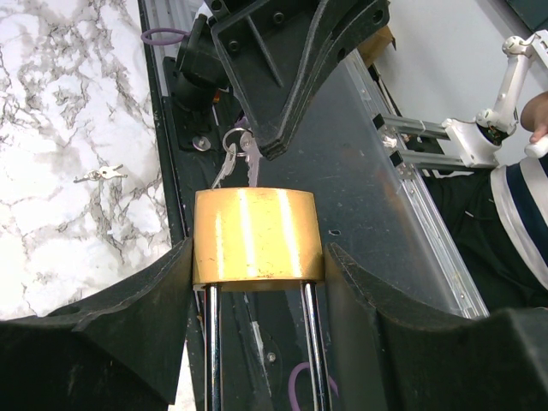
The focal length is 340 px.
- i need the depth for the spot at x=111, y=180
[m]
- around 0.445 m
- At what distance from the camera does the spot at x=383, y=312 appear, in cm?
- around 7.2 cm
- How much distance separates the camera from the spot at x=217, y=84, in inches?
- around 19.1 in
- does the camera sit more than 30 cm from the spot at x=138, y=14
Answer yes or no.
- yes
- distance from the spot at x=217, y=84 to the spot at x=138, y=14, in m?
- around 0.287 m
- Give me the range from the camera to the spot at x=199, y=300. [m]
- around 0.428 m
